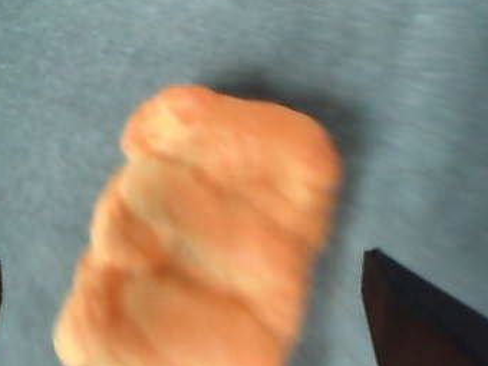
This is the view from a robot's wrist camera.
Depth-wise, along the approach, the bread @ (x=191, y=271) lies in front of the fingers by 0.023 m.
